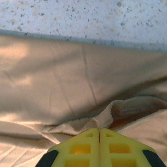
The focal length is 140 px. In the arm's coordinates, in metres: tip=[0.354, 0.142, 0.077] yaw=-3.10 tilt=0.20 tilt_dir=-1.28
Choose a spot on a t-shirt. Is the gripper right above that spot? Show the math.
T-shirt: at (56, 80)
Spot straight below the gripper: (102, 102)
Offset right in the picture ≈ -0.049 m
Offset up in the picture ≈ 0.024 m
Picture right, in the arm's axes = (cos(yaw), sin(yaw)) = (cos(-3.10), sin(-3.10)) = (-0.999, -0.042)
Picture up, in the arm's axes = (-sin(yaw), cos(yaw)) = (0.042, -0.999)
Move = offset right * picture right + offset up * picture up = -0.049 * (-0.999, -0.042) + 0.024 * (0.042, -0.999) = (0.050, -0.022) m
Goal = tip + move = (0.354, 0.142) + (0.050, -0.022) = (0.404, 0.120) m
Length of the move = sqrt(0.050^2 + (-0.022)^2) = 0.055 m
Lined up (within 0.02 m)? 0.055 >= 0.02, so no
